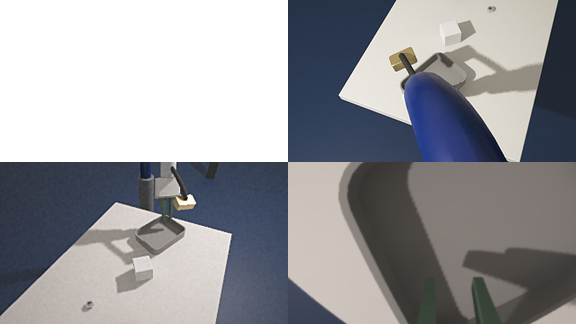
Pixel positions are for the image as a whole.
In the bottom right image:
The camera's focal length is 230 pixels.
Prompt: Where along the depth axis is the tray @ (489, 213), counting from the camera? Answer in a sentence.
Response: The depth is 0.135 m.

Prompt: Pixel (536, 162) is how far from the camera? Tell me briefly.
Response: Maybe 0.131 m.

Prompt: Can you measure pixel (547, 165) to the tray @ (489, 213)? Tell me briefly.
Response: Estimated: 0.053 m.

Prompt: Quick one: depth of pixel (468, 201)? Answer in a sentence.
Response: It's roughly 0.131 m from the lens.

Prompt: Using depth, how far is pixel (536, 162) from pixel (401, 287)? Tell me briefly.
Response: Estimated: 0.116 m.

